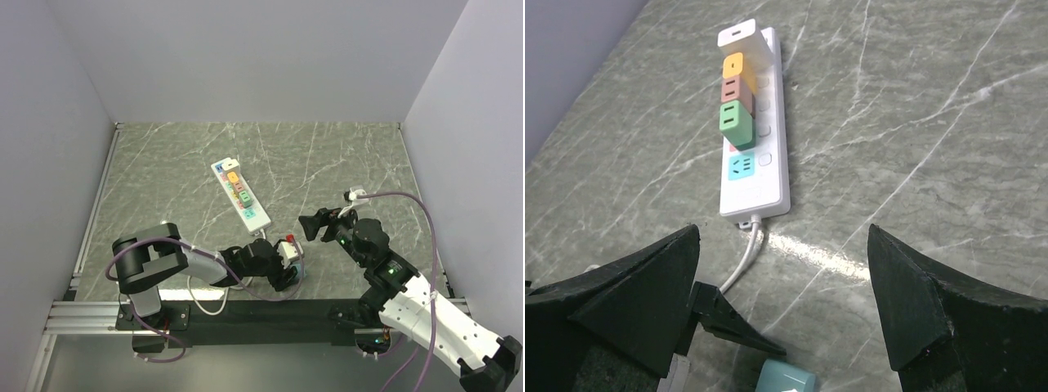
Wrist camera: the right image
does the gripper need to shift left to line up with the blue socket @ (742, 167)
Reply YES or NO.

YES

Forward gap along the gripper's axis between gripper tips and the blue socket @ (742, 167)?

7.4 inches along the approach axis.

